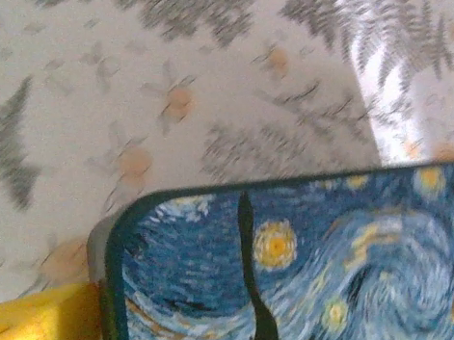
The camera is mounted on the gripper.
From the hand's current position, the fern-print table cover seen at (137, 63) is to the left.
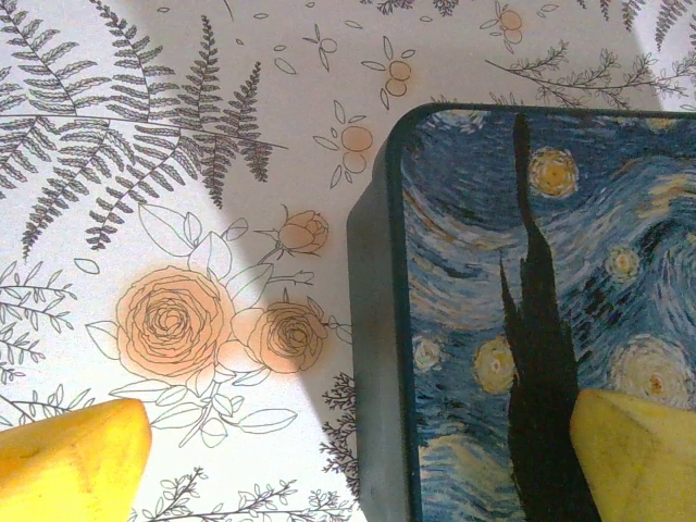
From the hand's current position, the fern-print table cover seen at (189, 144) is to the left.
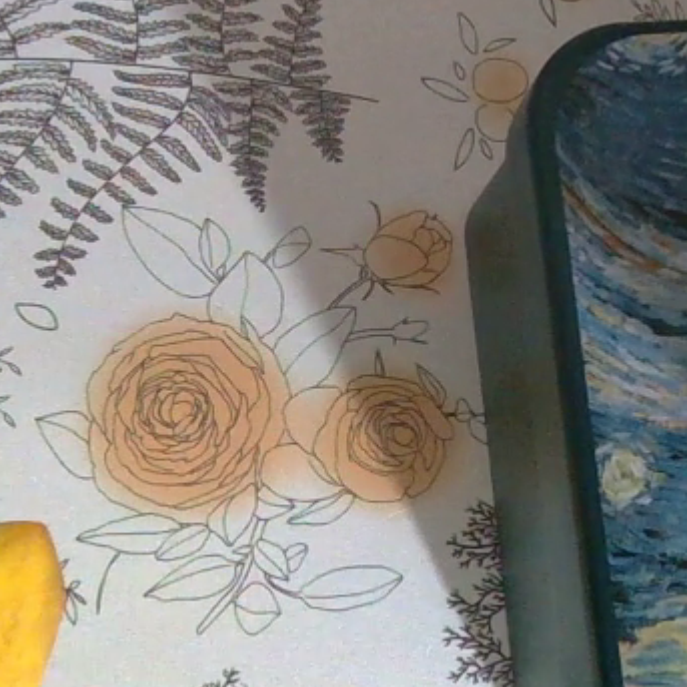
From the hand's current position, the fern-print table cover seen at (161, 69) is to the left.
